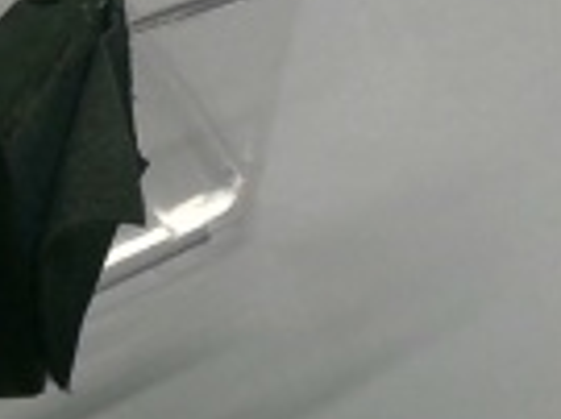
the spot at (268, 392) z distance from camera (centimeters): 18
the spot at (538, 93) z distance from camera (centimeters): 23
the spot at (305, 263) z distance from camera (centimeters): 19
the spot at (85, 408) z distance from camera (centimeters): 17
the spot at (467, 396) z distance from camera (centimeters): 18
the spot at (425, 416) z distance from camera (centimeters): 18
